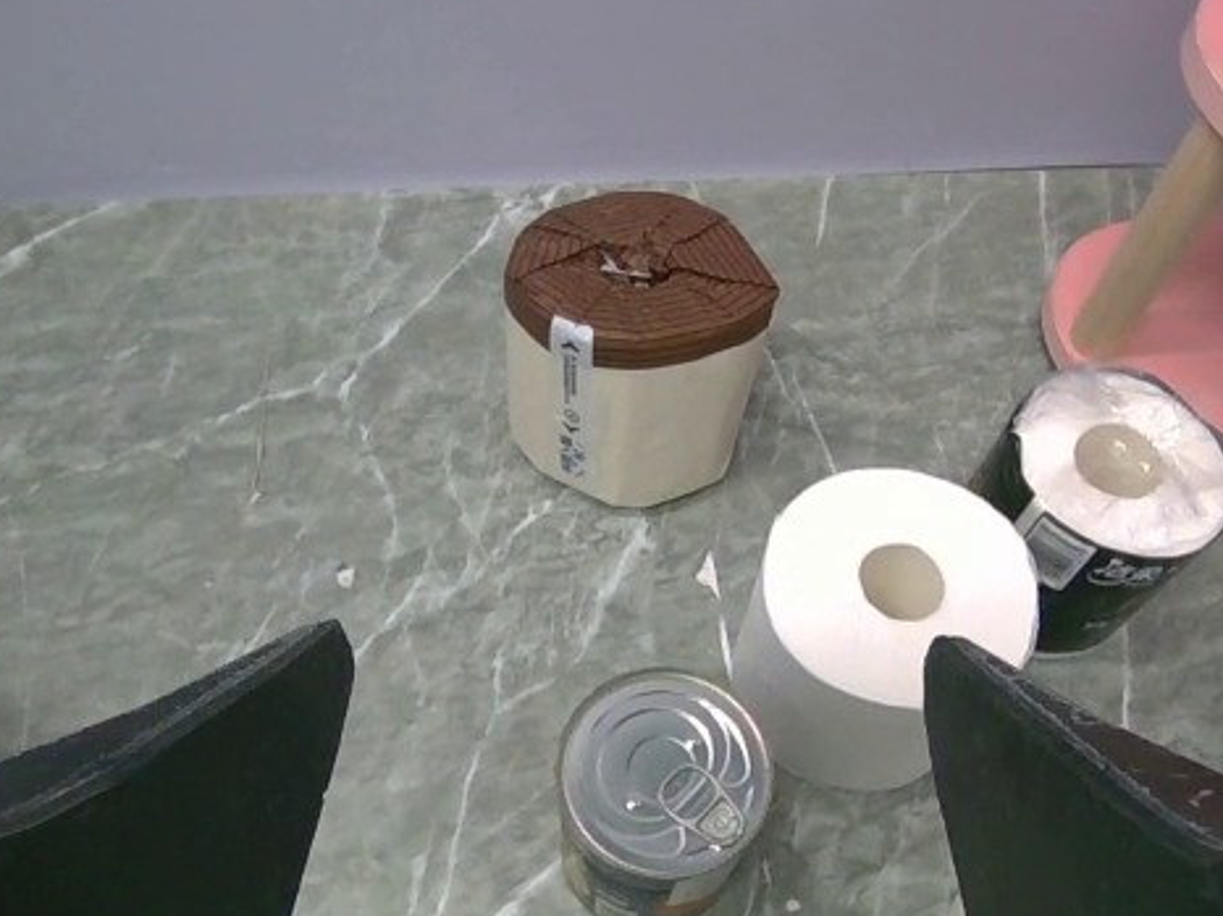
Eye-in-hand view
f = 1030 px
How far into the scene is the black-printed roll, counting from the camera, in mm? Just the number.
435
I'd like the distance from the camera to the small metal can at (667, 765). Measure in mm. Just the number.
354
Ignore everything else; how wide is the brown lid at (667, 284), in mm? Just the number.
121
